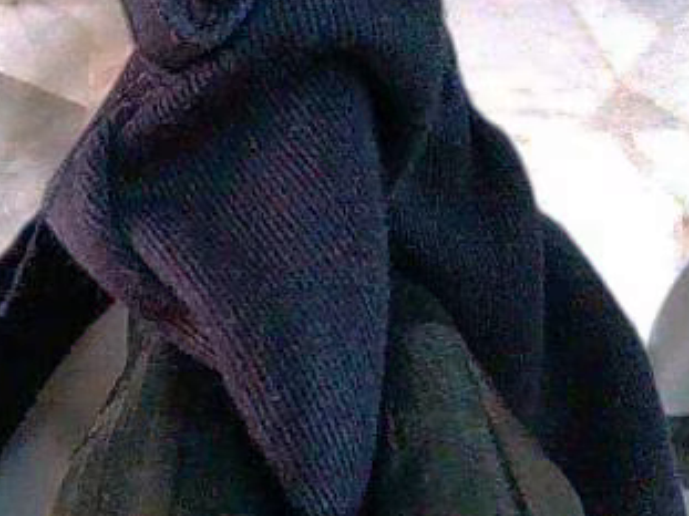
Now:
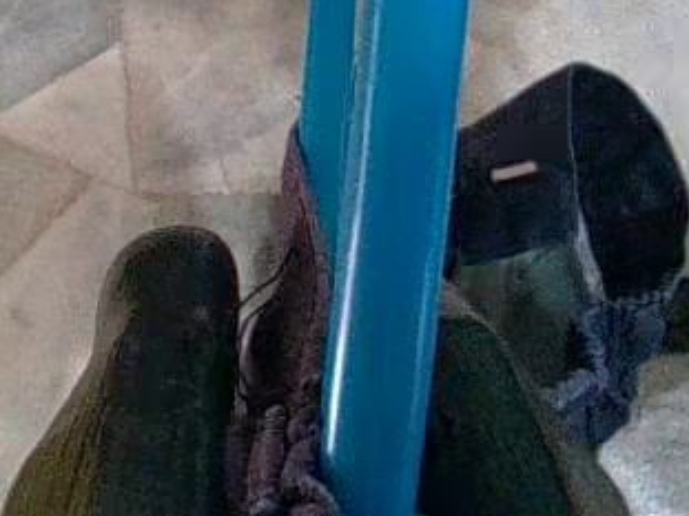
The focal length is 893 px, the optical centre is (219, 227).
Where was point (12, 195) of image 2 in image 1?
out of view
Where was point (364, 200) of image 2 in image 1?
moved
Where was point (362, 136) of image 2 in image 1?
moved
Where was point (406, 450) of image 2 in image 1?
on the gripper
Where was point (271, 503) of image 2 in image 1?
on the gripper
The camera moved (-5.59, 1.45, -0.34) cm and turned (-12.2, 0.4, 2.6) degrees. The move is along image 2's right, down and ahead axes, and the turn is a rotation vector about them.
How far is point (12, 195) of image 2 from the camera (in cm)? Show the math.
Same point in image 1: out of view, so can't triangulate
Depth by eye ≈ 89.0 cm
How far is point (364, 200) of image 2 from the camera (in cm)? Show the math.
Same point in image 1: it moved, so can't triangulate
Depth by eye ≈ 5.8 cm
